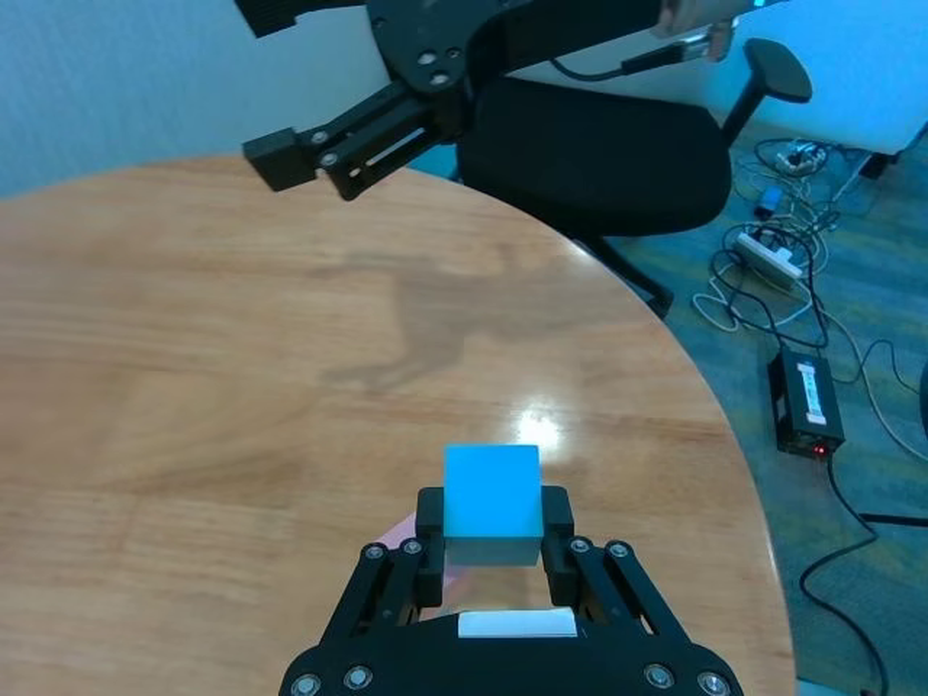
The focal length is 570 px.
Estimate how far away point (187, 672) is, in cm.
23.3
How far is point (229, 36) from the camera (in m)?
0.649
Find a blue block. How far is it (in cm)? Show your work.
Pixel: (495, 528)
Edges: (493, 445), (493, 564)
Size in pixels = 564 − 445 = 119 px
True size ≈ 3.7 cm
Distance = focal length × true size / size in pixels = 570 × 3.7 / 119 = 17.7 cm
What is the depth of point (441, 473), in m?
0.296
